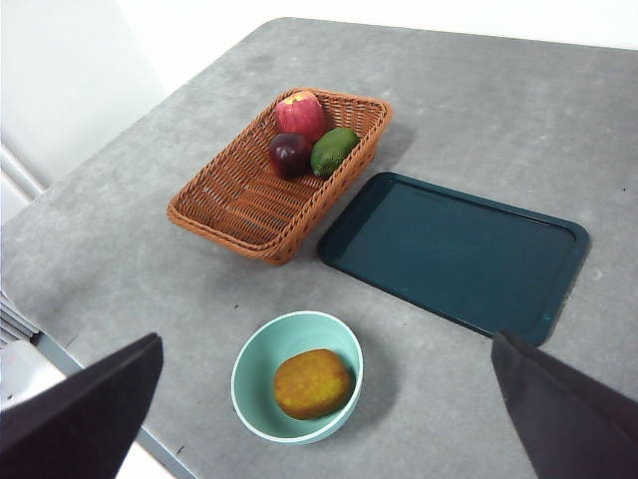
Give me the range from the camera to the matte grey desk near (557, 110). Measure in cm. A rough figure will do.
Answer:
61
I'd like the real length of the plate, please. Measure in cm. A rough figure will do.
Answer:
27
For a 9 centimeters opening, is the golden oval fruit narrow enough?
Answer:
Yep.
What's the 3D distance the matte grey desk to the woven wicker basket near (274, 180) (cm)? A rough figure will do.
Answer:
40
The plate near (455, 254) from the golden oval fruit near (312, 384), distance (cm)? A rough figure will do.
Answer:
21
